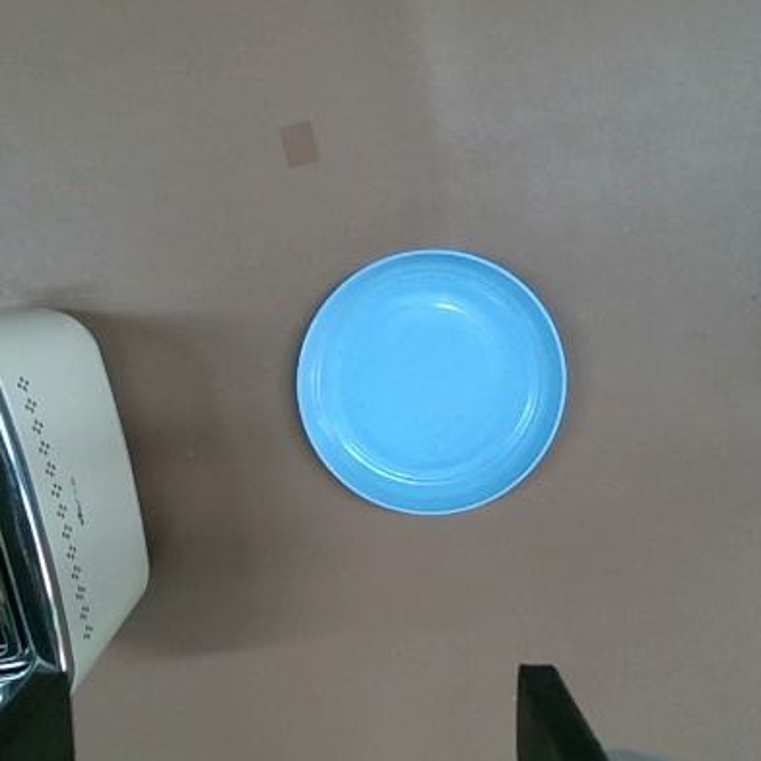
Suppose the image is cut in two down the middle and only the right piece is saved. Is the toaster in the saved piece? Answer: no
Is there more horizontal room between the toaster and the right edge of the photo than between it and the left edge? Answer: yes
